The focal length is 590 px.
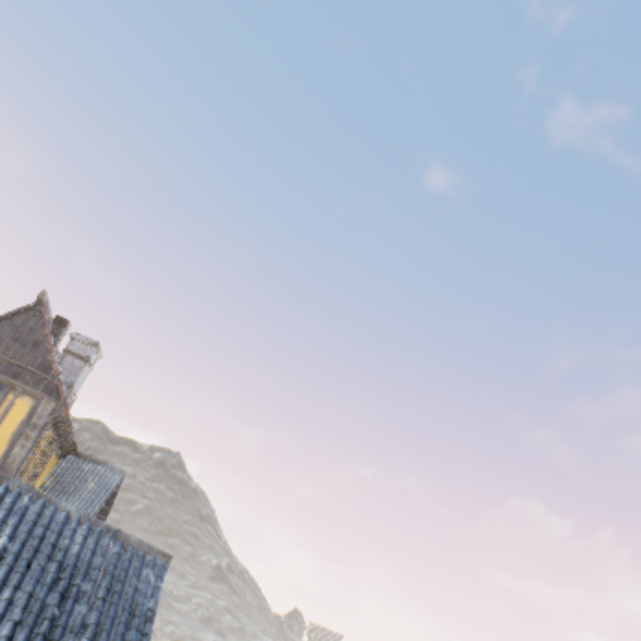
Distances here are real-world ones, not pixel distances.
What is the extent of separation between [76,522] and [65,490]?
48.0ft

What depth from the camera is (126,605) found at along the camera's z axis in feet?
25.7

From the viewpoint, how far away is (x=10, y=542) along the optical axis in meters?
7.44

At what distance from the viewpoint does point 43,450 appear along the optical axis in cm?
1877

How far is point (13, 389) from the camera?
56.9 feet

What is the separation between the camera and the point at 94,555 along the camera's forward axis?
815cm

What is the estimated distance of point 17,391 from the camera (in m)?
17.3

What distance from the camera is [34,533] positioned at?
7781 millimetres

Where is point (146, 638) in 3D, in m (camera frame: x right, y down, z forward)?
(-2.36, 4.20, 7.62)

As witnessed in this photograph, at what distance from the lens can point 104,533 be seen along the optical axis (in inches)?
336

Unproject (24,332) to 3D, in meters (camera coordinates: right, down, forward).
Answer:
(-9.88, 0.41, 18.30)

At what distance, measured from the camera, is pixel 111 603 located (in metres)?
7.72

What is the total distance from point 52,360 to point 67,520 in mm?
11053

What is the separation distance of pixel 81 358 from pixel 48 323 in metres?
7.13

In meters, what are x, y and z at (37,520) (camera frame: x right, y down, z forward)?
(-4.07, 2.85, 7.96)
